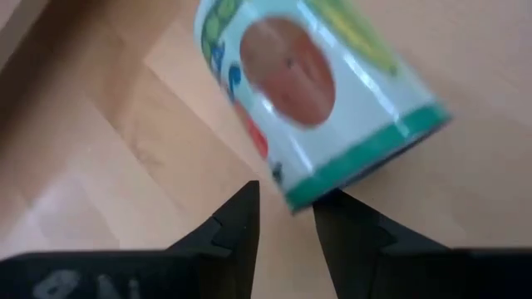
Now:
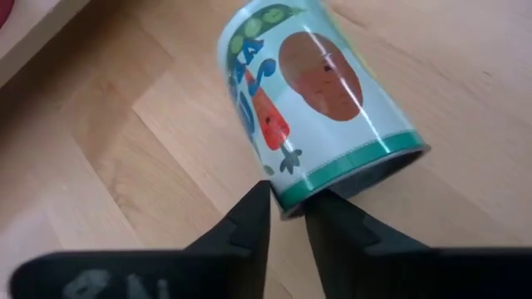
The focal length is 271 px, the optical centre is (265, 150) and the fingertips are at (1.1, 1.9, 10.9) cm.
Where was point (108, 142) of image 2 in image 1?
[125, 101]
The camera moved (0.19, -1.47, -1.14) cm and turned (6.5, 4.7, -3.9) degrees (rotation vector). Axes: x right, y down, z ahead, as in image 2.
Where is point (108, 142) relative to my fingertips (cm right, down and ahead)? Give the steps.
Same point in image 1: (125, 101)
Lens distortion: small
Corrected for the turn = (125, 101) rotated by (-6.5, -4.7, 3.9) degrees = (101, 120)
Parallax in y = 120 - 142 = -22 px
Pixels from centre = 120 - 150 = -30 px
Depth = (focal length × move down - pixels from centre × move ahead) / parallax = (271 × (-1.47) - (-30) × (-1.14)) / (-22) = (-398.37 - 34.2) / (-22) = -432.57 / (-22) = 19.7 cm
Right of the camera = (x - centre x) × depth / focal length = (108 - 265) × 19.7 / 271 = -11.4 cm
Down from the camera = (y - centre y) × depth / focal length = (142 - 150) × 19.7 / 271 = -0.6 cm
From the fingertips = (right, down, depth) - fingertips = (-11.4, -0.6, 19.7) - (1.1, 1.9, 10.9) = (-12.5, -2.5, 8.8) cm
Between the fingers? no
